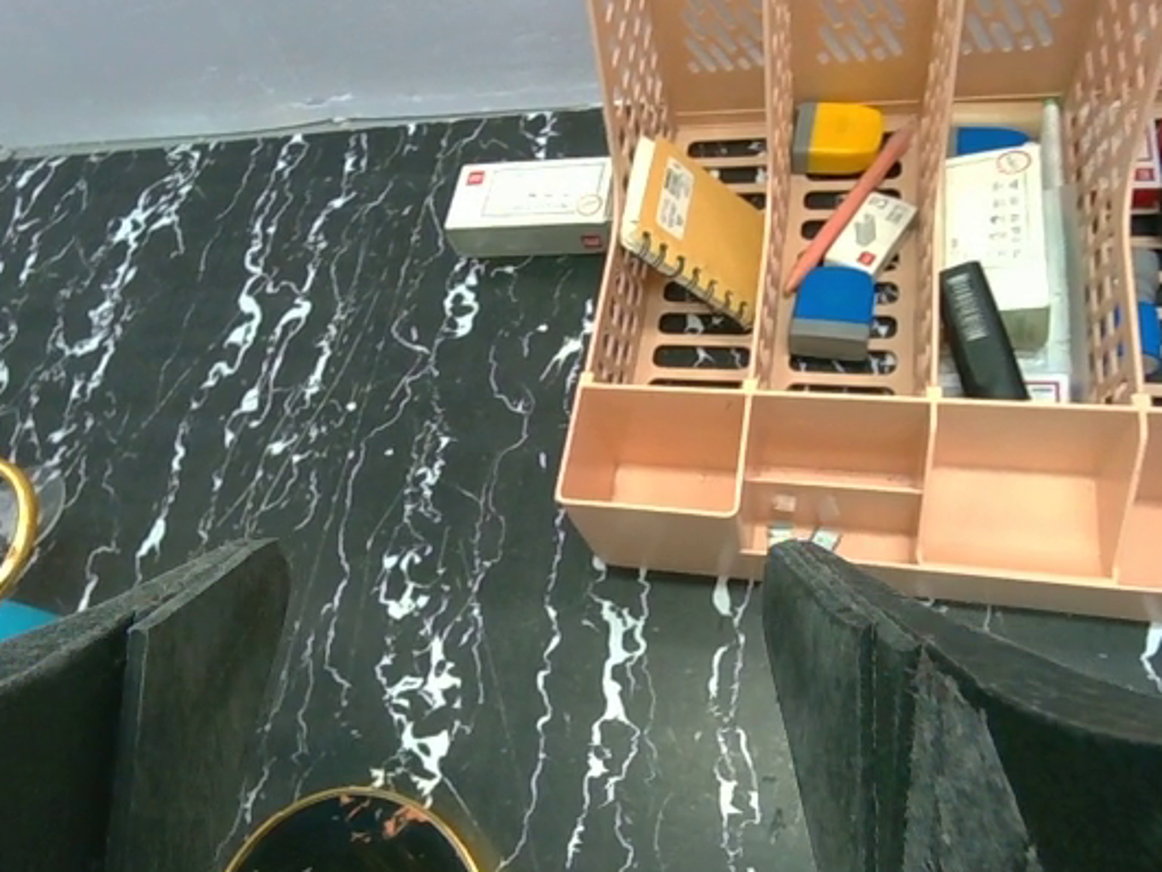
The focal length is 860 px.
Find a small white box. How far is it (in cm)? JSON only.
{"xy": [540, 208], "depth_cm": 55.1}
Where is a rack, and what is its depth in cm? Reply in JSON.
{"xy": [1112, 505], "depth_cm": 37.0}
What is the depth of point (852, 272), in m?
0.482
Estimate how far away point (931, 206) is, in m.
0.434
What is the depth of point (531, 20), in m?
0.606
